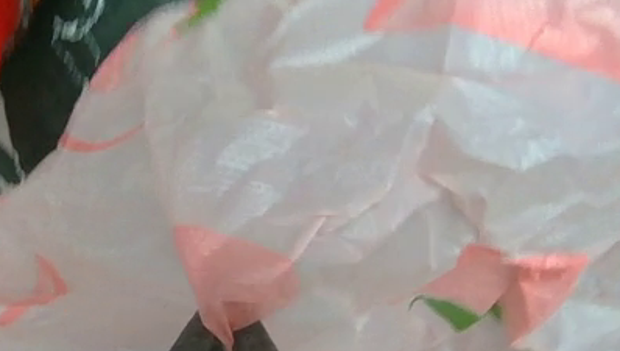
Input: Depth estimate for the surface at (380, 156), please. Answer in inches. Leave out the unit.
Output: 6.1
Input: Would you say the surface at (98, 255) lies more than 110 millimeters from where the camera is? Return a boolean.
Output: true
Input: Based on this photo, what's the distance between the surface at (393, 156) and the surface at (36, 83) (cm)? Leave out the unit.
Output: 21.0
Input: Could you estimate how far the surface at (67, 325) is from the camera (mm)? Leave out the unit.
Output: 166
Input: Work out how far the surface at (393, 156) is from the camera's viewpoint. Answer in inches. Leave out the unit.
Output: 6.1
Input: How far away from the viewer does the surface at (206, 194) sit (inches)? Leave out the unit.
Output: 5.8
